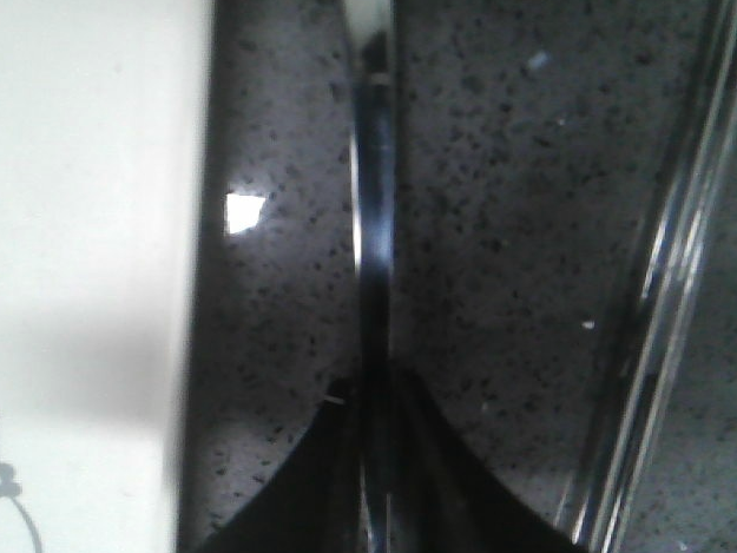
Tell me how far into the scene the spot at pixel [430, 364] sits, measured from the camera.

0.125 m.

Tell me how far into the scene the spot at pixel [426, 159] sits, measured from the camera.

0.111 m.

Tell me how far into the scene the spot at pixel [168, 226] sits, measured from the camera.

0.110 m.

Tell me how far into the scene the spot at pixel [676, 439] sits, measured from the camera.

0.136 m.

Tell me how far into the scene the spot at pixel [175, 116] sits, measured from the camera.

0.103 m.

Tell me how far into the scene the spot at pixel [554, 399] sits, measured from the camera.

0.130 m.

